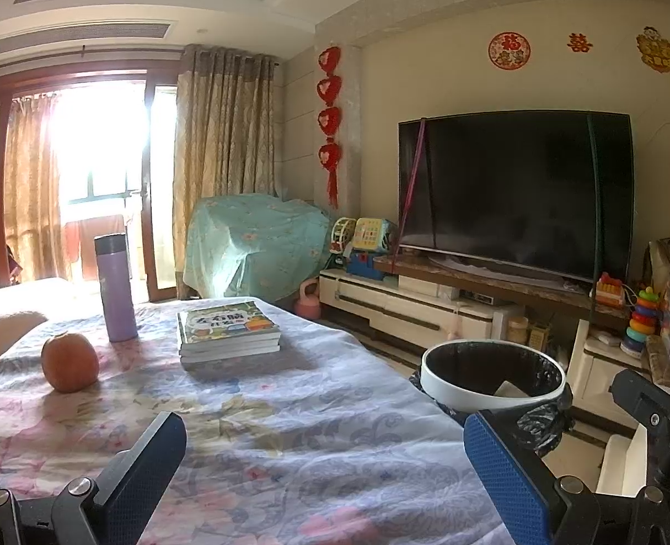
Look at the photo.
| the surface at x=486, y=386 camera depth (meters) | 0.54 |
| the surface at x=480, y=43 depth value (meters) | 1.58 |
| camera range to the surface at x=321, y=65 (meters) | 2.45 |
